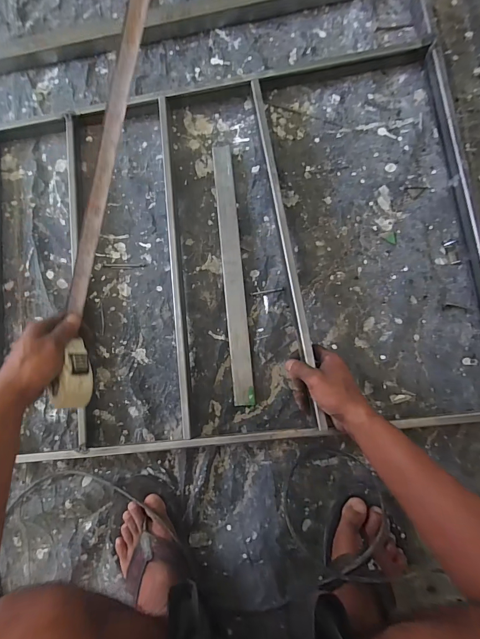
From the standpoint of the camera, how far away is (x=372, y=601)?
482 mm

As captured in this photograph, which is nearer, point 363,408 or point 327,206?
point 363,408

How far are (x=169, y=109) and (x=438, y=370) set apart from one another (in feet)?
2.107

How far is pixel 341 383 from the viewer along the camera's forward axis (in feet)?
1.612

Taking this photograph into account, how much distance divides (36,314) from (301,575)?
62.0cm

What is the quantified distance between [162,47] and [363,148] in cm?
43.4

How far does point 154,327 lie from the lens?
1.979 feet

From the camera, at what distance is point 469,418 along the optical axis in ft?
1.814

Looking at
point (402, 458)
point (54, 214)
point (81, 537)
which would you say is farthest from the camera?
point (54, 214)

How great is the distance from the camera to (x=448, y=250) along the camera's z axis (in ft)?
2.109

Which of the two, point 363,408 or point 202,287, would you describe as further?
point 202,287

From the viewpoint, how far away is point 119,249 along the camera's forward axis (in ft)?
2.057

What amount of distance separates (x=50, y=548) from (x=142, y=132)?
76.4 cm

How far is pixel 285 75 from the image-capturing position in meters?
0.694

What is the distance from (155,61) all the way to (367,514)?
2.891ft

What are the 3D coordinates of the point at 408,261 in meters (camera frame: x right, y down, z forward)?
(0.268, -0.092, 0.634)

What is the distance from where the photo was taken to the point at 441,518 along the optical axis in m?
0.398

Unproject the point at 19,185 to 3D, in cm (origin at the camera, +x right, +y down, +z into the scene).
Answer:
(-43.0, -25.7, 63.6)

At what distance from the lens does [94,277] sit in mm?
613

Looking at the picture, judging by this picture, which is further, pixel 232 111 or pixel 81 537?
pixel 232 111

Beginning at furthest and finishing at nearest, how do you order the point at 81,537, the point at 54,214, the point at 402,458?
the point at 54,214 > the point at 81,537 > the point at 402,458

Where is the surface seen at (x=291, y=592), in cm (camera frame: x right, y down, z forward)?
(7.4, 42.0, 53.0)

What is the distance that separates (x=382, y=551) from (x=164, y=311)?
0.492 meters
